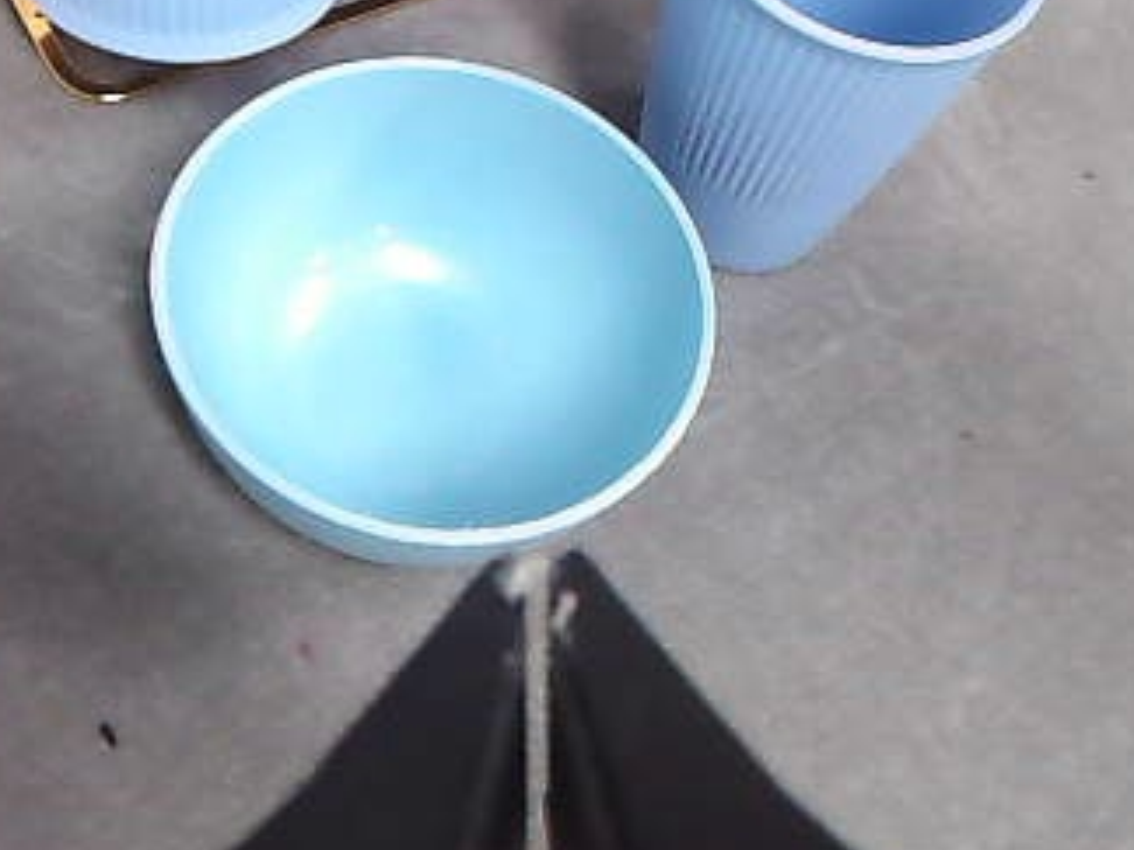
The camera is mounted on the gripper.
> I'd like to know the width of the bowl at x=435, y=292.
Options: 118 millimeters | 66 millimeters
118 millimeters
